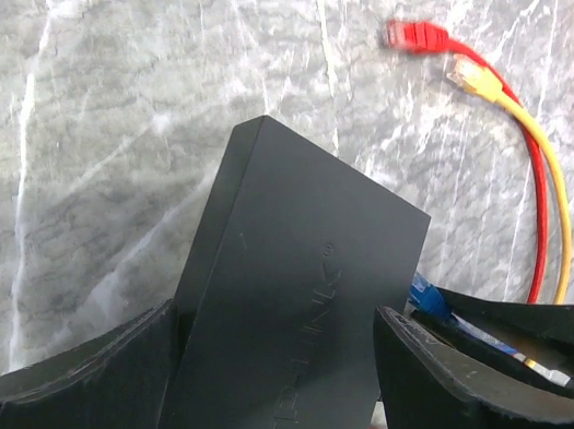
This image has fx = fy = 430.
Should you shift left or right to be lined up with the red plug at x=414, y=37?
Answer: I'd say right.
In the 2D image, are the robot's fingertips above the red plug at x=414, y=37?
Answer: No.
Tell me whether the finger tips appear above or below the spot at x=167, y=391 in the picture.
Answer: The finger tips appear above the spot at x=167, y=391 in the picture.
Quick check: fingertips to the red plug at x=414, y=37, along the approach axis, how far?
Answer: 5.9 inches.
